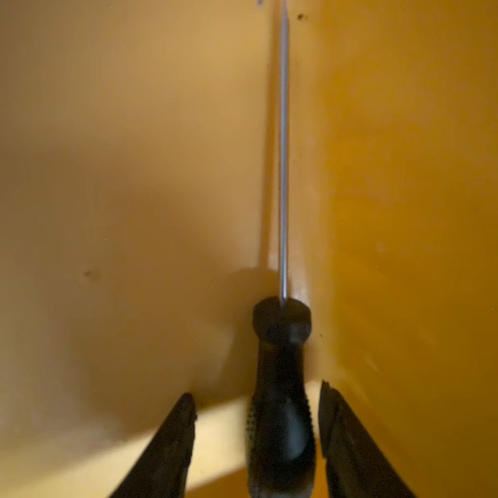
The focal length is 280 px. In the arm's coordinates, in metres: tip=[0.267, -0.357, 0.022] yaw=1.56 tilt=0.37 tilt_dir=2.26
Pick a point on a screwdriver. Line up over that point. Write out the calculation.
Screwdriver: pixel (279, 434)
Going straight down, the gripper lands at: (257, 402)
Gap right in the picture ≈ 0.003 m
Gap up in the picture ≈ 0.000 m
Picture right, in the arm's axes = (cos(yaw), sin(yaw)) = (cos(1.56), sin(1.56)) = (0.011, 1.000)
Picture up, in the arm's axes = (-sin(yaw), cos(yaw)) = (-1.000, 0.011)
Move = gap right * picture right + gap up * picture up = 0.003 * (0.011, 1.000) + 0.000 * (-1.000, 0.011) = (0.000, 0.003) m
Goal = tip + move = (0.267, -0.357) + (0.000, 0.003) = (0.267, -0.354) m
Length of the move = sqrt(0.000^2 + 0.003^2) = 0.003 m
Lined up before moving (within 0.02 m)? 0.003 < 0.02, so yes
